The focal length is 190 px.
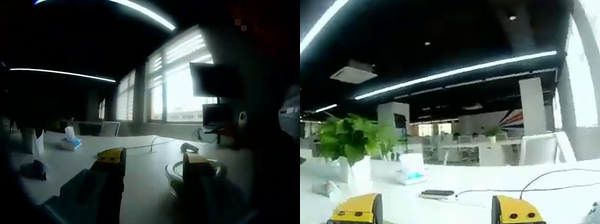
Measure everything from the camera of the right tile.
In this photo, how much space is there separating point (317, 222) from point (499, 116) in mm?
5363

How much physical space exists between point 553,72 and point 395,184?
5.21 metres

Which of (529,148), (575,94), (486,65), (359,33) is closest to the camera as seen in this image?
(529,148)

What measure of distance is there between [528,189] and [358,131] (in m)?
0.68

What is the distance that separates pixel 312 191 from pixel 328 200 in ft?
0.45

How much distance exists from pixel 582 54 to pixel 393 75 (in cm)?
396.6

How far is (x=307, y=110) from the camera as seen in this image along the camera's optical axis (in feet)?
15.27

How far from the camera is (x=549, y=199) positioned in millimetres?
448

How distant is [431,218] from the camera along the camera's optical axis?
1.348ft

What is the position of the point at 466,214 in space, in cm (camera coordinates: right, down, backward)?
(4.5, 26.6, -43.2)

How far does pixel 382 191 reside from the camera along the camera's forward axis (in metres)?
0.64

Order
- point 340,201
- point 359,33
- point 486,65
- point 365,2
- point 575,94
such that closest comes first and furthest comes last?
point 340,201 → point 365,2 → point 359,33 → point 575,94 → point 486,65

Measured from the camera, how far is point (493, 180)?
30.92 inches

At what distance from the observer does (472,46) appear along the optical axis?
11.066 ft

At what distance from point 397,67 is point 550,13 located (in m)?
3.23

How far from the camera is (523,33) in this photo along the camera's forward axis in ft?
9.81

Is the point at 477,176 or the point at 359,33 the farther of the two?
the point at 359,33

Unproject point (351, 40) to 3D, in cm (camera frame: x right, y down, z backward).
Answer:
(-169.1, -124.0, -271.7)

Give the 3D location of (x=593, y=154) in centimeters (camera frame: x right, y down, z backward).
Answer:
(209.6, 62.0, -206.3)

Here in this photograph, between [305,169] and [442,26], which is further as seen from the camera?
[442,26]

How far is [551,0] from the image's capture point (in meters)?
2.13

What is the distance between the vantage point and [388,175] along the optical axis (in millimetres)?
942

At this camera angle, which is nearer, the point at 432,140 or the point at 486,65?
the point at 486,65
